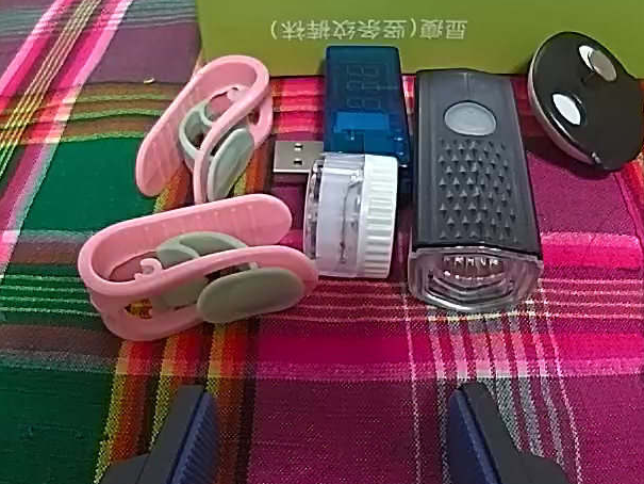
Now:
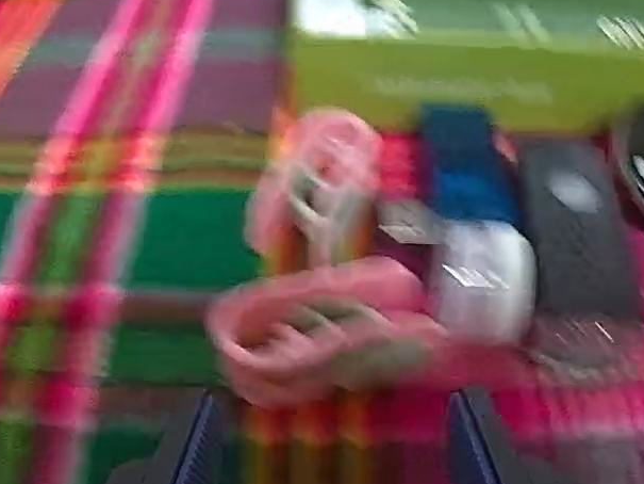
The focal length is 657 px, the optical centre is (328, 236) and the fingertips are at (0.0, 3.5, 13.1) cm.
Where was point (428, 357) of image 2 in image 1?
[297, 291]
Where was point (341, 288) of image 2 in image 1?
[212, 222]
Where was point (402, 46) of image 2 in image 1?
out of view
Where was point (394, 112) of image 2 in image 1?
[303, 56]
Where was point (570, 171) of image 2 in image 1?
[468, 102]
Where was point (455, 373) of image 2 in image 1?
[329, 309]
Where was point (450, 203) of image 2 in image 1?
[344, 140]
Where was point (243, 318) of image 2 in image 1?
[111, 252]
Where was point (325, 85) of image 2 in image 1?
[232, 32]
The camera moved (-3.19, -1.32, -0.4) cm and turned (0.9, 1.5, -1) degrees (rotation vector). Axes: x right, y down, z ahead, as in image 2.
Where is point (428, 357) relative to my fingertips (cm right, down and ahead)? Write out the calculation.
Match in image 1: (297, 291)
Lens distortion: small
Corrected for the turn = (297, 291) rotated by (-0.9, -1.5, 1) degrees = (279, 301)
Shift in x = 279 - 428 = -149 px
Pixels from centre = 279 - 328 = -49 px
Depth = (focal length * move right - pixels from centre * move ahead) / shift = (657 * (-3.19) - (-49) * (-0.4)) / (-149) = (-2095.83 - 19.6) / (-149) = -2115.43 / (-149) = 14.2 cm
Right of the camera = (x - centre x) * depth / focal length = (428 - 328) * 14.2 / 657 = 2.2 cm
Down from the camera = (y - centre y) * depth / focal length = (357 - 236) * 14.2 / 657 = 2.6 cm
Offset = (right, down, depth) - fingertips = (2.2, 2.6, 14.2) - (0.0, 3.5, 13.1) = (2.2, -0.9, 1.1) cm
Between the fingers? maybe
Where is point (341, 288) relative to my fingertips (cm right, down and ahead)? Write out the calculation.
Match in image 1: (212, 222)
Lens distortion: small
Corrected for the turn = (212, 222) rotated by (-0.9, -1.5, 1) degrees = (194, 230)
Shift in x = 194 - 341 = -147 px
Pixels from centre = 194 - 328 = -134 px
Depth = (focal length * move right - pixels from centre * move ahead) / shift = (657 * (-3.19) - (-134) * (-0.4)) / (-147) = (-2095.83 - 53.6) / (-147) = -2149.43 / (-147) = 14.6 cm
Right of the camera = (x - centre x) * depth / focal length = (341 - 328) * 14.6 / 657 = 0.3 cm
Down from the camera = (y - centre y) * depth / focal length = (288 - 236) * 14.6 / 657 = 1.2 cm
Offset = (right, down, depth) - fingertips = (0.3, 1.2, 14.6) - (0.0, 3.5, 13.1) = (0.3, -2.3, 1.5) cm
Between the fingers? no
